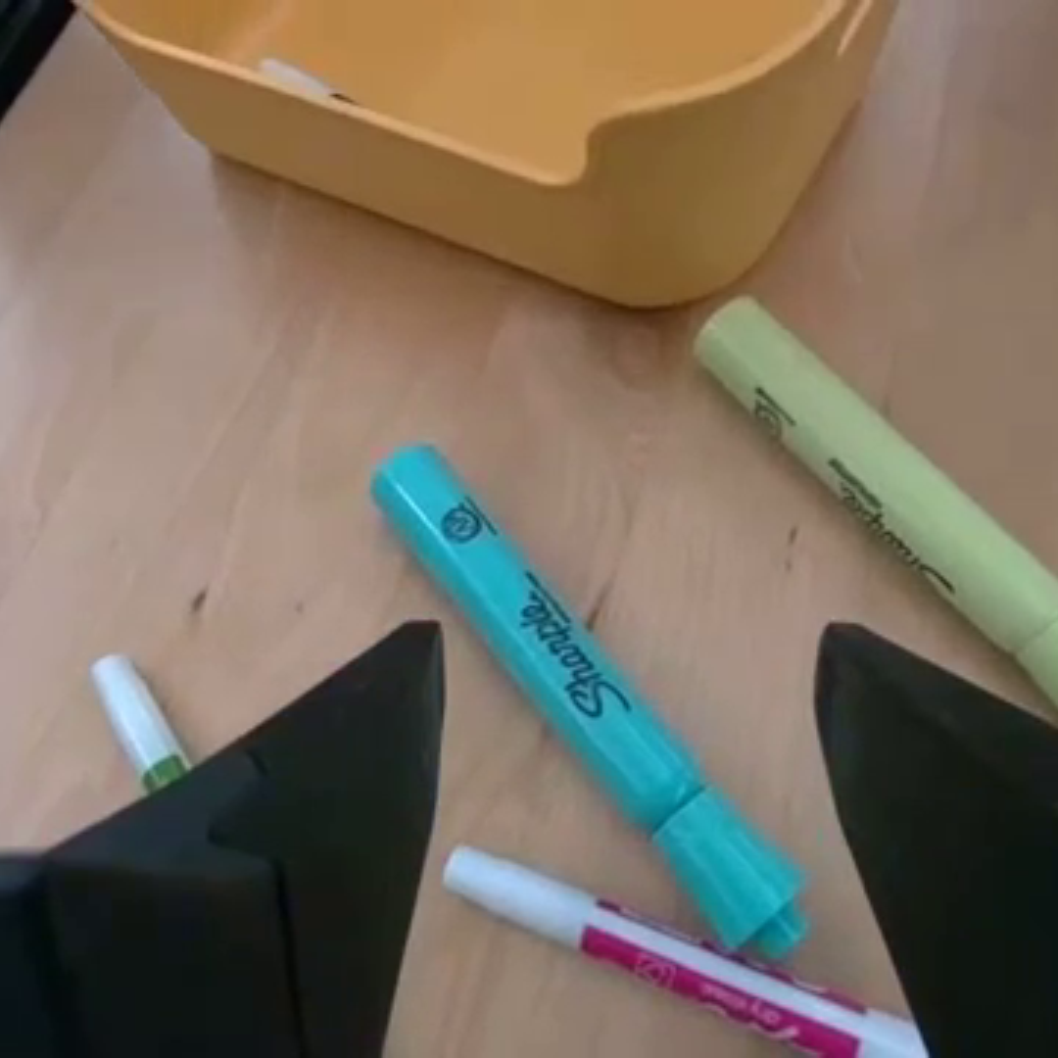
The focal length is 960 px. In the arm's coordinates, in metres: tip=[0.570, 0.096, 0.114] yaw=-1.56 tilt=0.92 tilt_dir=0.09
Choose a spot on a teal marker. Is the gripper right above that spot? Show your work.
Teal marker: at (577, 692)
Where the gripper would land: (630, 860)
Gap right in the image ≈ -0.009 m
Gap up in the image ≈ 0.027 m
Image right, in the arm's axes = (cos(yaw), sin(yaw)) = (cos(-1.56), sin(-1.56)) = (0.011, -1.000)
Image up, in the arm's axes = (-sin(yaw), cos(yaw)) = (1.000, 0.011)
Move = gap right × image right + gap up × image up = -0.009 × (0.011, -1.000) + 0.027 × (1.000, 0.011) = (0.027, 0.009) m
Target = tip + move = (0.570, 0.096) + (0.027, 0.009) = (0.597, 0.105) m
Distance to move = √(0.027² + 0.009²) = 0.028 m
Lined up (within 0.02 m)? 0.028 ≥ 0.02, so no
